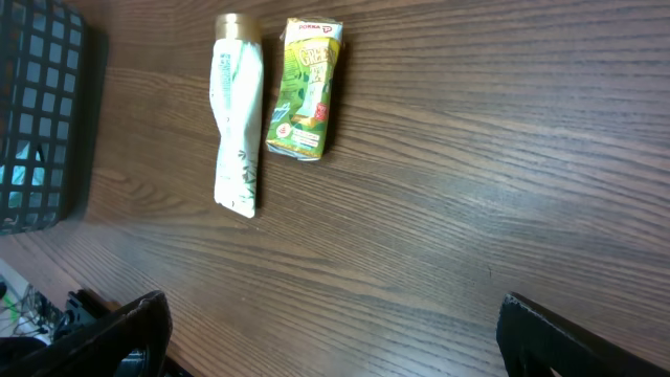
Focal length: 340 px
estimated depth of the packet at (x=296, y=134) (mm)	318
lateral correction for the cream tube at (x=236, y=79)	left
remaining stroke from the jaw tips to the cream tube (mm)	297
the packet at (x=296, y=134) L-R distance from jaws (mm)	34 left
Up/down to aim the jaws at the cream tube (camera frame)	up
